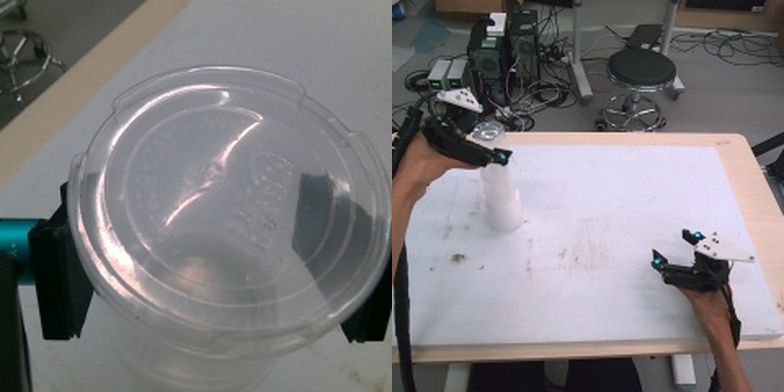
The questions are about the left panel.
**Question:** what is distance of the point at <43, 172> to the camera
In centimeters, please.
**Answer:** approximately 35.0 cm

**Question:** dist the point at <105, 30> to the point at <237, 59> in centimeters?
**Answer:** approximately 125.9 cm

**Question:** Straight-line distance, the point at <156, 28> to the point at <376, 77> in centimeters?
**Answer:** approximately 28.4 cm

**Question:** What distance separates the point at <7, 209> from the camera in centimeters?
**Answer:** approximately 32.8 cm

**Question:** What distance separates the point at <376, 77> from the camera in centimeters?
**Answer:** approximately 42.0 cm

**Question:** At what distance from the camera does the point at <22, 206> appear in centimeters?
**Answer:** approximately 33.0 cm

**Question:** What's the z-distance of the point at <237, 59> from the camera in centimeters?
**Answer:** approximately 43.3 cm

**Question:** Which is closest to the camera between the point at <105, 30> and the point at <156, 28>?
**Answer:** the point at <156, 28>

